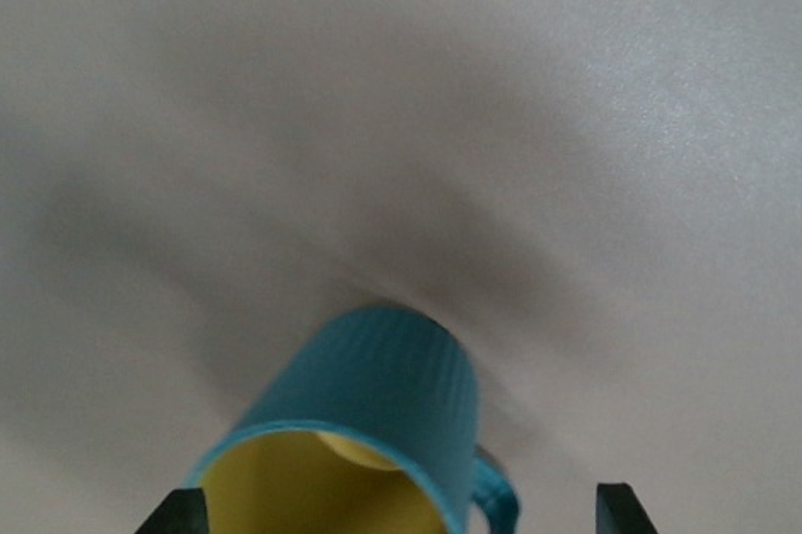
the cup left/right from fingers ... 0.028 m left
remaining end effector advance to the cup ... 0.086 m
